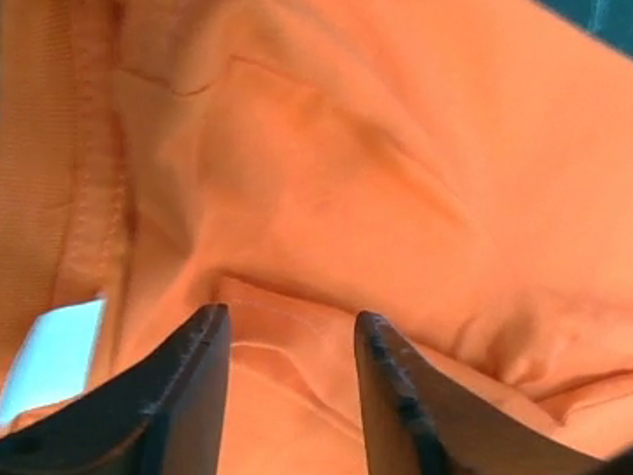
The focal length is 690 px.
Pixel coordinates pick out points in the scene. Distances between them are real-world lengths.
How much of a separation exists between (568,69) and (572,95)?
11 mm

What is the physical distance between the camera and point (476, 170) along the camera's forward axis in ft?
0.70

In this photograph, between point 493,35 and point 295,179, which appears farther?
point 493,35

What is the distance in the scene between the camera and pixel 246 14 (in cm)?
12.0

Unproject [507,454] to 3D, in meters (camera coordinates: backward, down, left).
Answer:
(-0.073, 0.023, -0.020)

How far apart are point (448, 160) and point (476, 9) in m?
0.04

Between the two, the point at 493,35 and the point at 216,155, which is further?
the point at 493,35

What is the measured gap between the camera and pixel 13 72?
13.1cm

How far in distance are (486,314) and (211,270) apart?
0.12 metres

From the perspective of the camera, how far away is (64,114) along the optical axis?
5.44 inches

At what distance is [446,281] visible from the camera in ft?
0.75

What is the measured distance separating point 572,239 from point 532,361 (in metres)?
0.05

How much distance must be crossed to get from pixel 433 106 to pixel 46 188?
0.339ft

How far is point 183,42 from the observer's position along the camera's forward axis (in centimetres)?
11.9

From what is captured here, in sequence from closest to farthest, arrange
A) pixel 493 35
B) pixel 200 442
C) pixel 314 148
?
pixel 200 442
pixel 314 148
pixel 493 35

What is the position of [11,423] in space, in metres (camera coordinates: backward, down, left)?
(-0.147, 0.041, 0.067)

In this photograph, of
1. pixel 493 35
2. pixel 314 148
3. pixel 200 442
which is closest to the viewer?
pixel 200 442

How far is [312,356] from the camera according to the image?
19.3 centimetres

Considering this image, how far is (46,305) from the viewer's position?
0.503 ft

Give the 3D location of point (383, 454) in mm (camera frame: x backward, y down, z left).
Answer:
(-113, 36, -11)

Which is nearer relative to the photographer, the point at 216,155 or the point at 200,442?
the point at 200,442

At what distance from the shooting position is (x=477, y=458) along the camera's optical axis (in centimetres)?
7.2
